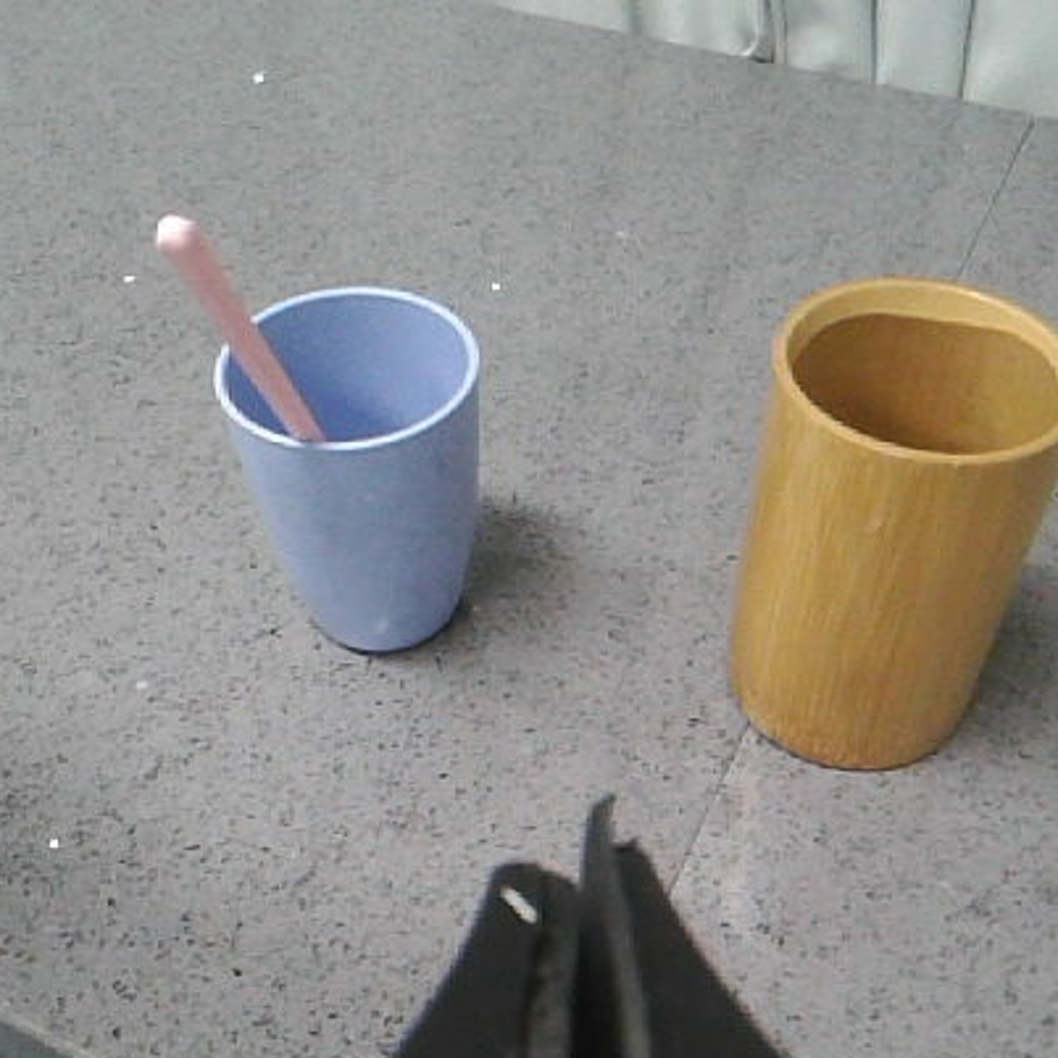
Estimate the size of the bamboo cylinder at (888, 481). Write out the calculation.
Real size ≈ 14.9 cm
Edges: (782, 745), (966, 288)
Size in pixels = √((966 − 782)² + (745 − 288)²) = 493 px
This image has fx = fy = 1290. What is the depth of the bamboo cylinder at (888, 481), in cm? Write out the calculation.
Depth = focal length × real size / size in pixels = 1290 × 14.9 / 493 = 39.0 cm
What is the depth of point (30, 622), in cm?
46.3
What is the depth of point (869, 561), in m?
0.347
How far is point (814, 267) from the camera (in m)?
0.611
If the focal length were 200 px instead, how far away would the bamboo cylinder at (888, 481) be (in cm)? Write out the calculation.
Depth = focal length × real size / size in pixels = 200 × 14.9 / 493 = 6.0 cm
